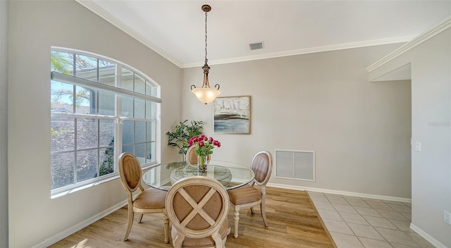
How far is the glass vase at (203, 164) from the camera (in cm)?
217.5
